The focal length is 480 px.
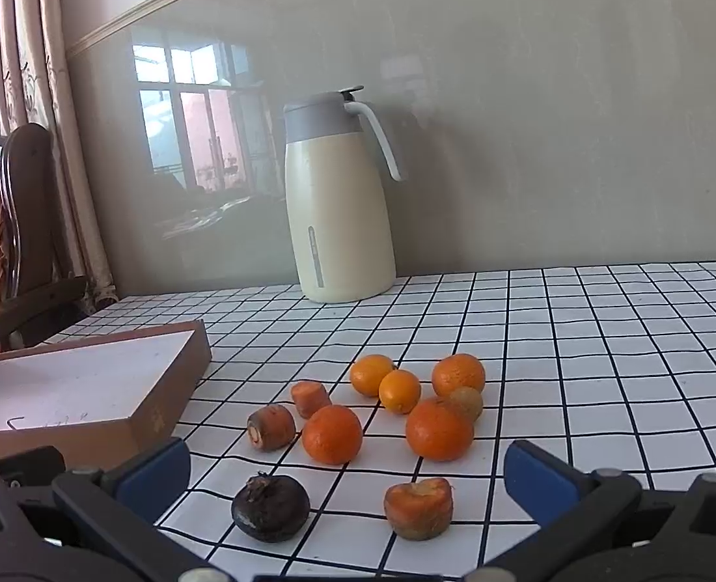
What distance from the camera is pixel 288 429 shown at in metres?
0.323

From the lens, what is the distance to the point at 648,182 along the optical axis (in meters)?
0.583

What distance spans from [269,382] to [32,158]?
0.744 m

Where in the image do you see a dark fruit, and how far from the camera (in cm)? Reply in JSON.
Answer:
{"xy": [270, 508], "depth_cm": 23.3}

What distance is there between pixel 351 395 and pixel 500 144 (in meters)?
0.435

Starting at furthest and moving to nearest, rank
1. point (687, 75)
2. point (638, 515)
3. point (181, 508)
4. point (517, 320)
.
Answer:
point (687, 75)
point (517, 320)
point (181, 508)
point (638, 515)

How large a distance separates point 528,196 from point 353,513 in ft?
1.742

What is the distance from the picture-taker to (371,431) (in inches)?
13.02

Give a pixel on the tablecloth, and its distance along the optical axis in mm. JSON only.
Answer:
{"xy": [654, 381], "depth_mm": 317}

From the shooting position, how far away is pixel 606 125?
0.582 meters

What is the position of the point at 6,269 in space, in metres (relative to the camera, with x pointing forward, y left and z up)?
(0.752, 0.667, 0.055)

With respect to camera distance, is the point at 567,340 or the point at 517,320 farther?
the point at 517,320

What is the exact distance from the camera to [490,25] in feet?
1.941

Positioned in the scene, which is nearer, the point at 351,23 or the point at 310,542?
the point at 310,542

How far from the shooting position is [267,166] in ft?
2.483

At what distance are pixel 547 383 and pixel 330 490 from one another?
0.188 m

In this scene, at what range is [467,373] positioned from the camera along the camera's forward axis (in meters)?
0.336

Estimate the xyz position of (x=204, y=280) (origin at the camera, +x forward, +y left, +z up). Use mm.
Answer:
(858, 280, 21)

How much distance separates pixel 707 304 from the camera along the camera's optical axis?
16.92 inches
